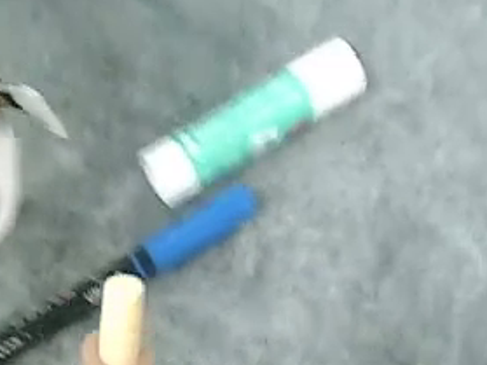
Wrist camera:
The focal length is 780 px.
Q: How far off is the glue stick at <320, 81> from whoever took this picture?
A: 26.9 cm
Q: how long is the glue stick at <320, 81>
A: 8.4 cm
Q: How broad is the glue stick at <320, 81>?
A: 2.0 cm
